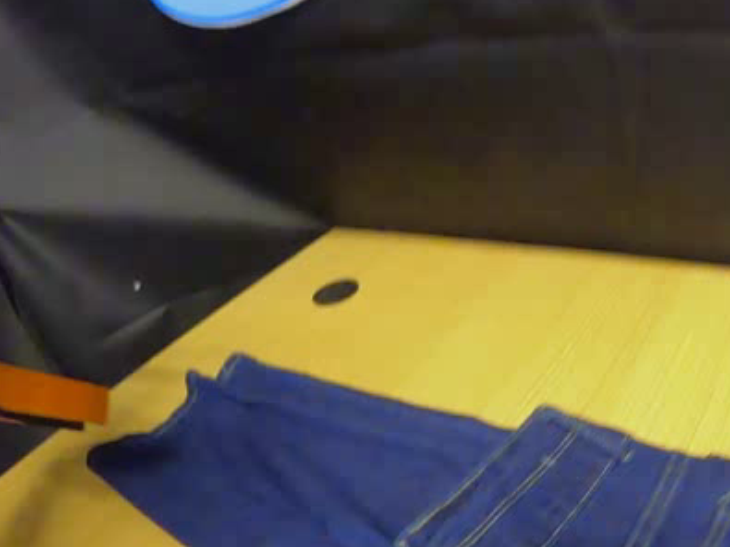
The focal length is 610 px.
(1) I'd like to know the distance between the waist @ x=551, y=522 and the point at x=416, y=303. Report lengths in mm. Tell me briefly.
Solution: Straight-line distance, the waist @ x=551, y=522 to the point at x=416, y=303: 326 mm.
(2) Give an estimate of the distance between the point at x=6, y=542 and the point at x=350, y=283. Report lengths in mm. Answer in a sentence.
Solution: Between the point at x=6, y=542 and the point at x=350, y=283, the distance is 480 mm.
(3) I need the actual distance from the point at x=65, y=523 to the point at x=505, y=250, not the on-screen one. Report lengths in mm. Answer in a sentence.
Solution: The actual distance between the point at x=65, y=523 and the point at x=505, y=250 is close to 529 mm.
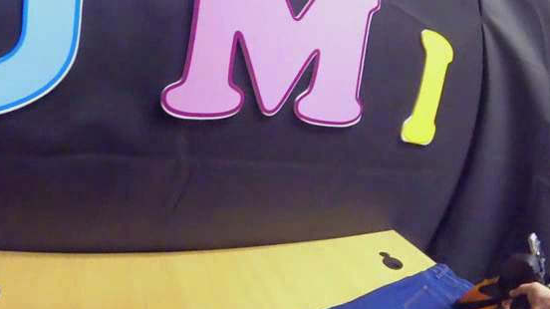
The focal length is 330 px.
(4) I'd like to know the distance between the point at x=373, y=175 and the wooden table @ x=166, y=287. Report lengths in mm. Reply in plain English.
Solution: Straight-line distance, the point at x=373, y=175 to the wooden table @ x=166, y=287: 467 mm.
(5) Give an estimate of the distance between the point at x=234, y=287 and the point at x=394, y=4. Report lengths in mm. Answer in a sentence.
Solution: Between the point at x=234, y=287 and the point at x=394, y=4, the distance is 624 mm.
(6) I need the actual distance from the point at x=23, y=254 to the point at x=156, y=161, not the on-screen one. Report lengths in mm. Answer in a sentence.
Solution: The actual distance between the point at x=23, y=254 and the point at x=156, y=161 is close to 343 mm.
